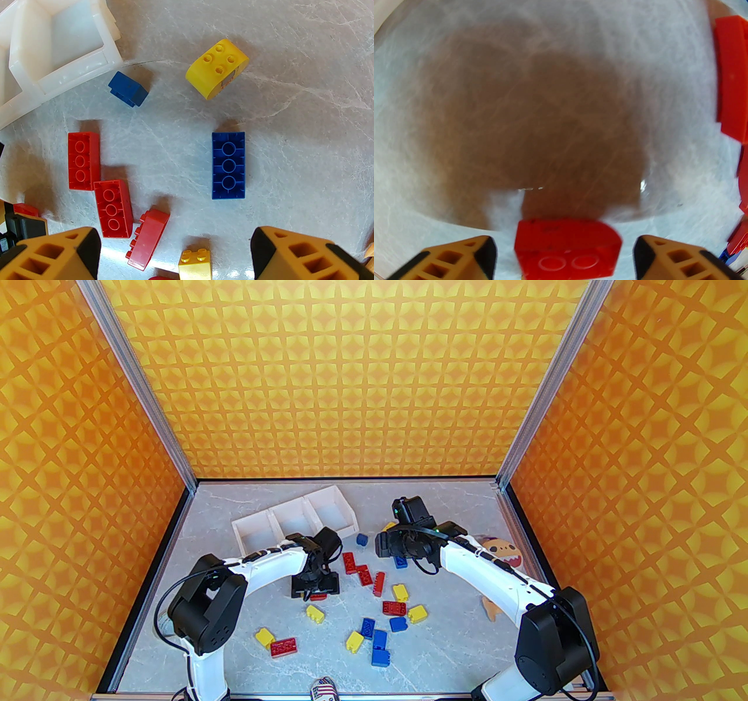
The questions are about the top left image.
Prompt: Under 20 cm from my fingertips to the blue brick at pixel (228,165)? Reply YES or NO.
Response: YES.

